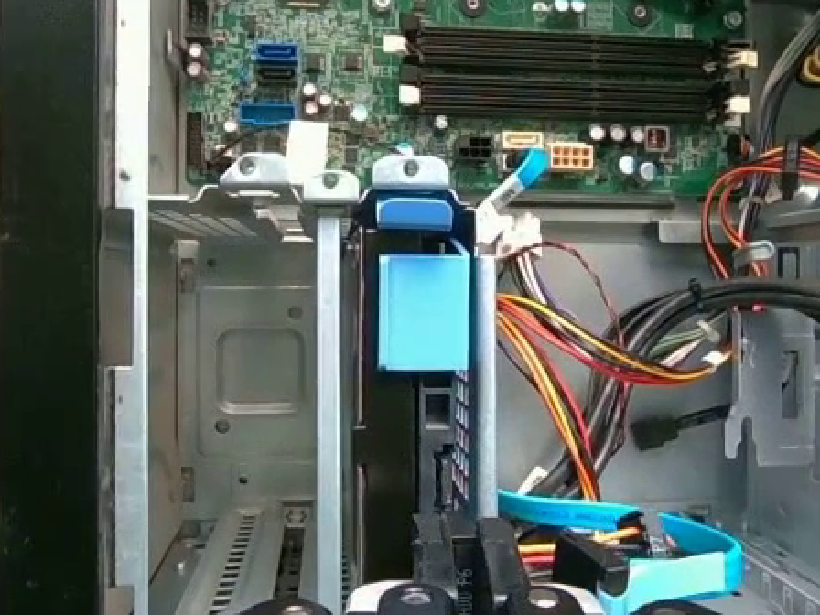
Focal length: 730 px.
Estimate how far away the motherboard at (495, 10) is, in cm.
32.1
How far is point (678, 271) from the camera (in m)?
0.338
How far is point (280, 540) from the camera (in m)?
0.266
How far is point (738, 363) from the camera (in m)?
0.280
